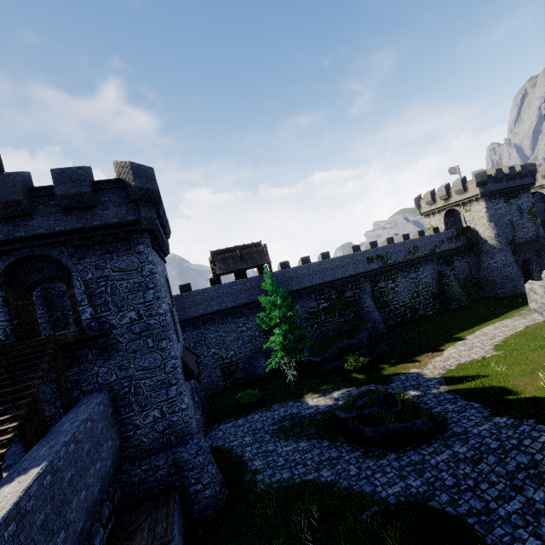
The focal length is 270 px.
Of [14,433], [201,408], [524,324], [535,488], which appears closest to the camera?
[14,433]

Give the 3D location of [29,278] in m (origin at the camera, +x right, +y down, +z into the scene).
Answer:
(-11.60, 0.26, 13.00)

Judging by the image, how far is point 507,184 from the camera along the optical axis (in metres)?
37.5

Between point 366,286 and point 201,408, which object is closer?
point 201,408

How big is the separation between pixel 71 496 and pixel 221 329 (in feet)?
67.8

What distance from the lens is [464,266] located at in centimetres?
3897

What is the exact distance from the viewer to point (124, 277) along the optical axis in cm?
1338

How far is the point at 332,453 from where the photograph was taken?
1454 centimetres

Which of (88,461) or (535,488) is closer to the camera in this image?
(88,461)

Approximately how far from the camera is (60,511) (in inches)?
281

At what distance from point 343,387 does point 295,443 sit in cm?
676

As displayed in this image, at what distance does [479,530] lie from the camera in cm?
912

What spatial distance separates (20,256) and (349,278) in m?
29.2

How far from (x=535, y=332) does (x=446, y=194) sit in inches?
974

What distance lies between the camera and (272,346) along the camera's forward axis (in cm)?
2075

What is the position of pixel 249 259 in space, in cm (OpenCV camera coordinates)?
(-250, -146, 3017)

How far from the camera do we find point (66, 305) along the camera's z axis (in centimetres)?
1934

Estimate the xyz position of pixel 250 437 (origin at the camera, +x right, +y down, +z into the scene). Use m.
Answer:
(-1.42, 10.78, 17.83)

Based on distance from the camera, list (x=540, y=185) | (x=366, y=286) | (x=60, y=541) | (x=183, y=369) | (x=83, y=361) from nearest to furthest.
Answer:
1. (x=60, y=541)
2. (x=83, y=361)
3. (x=183, y=369)
4. (x=366, y=286)
5. (x=540, y=185)

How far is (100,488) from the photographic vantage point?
9500mm

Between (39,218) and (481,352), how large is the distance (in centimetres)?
3000

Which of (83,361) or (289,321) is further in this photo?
(289,321)

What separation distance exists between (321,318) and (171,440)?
21454mm
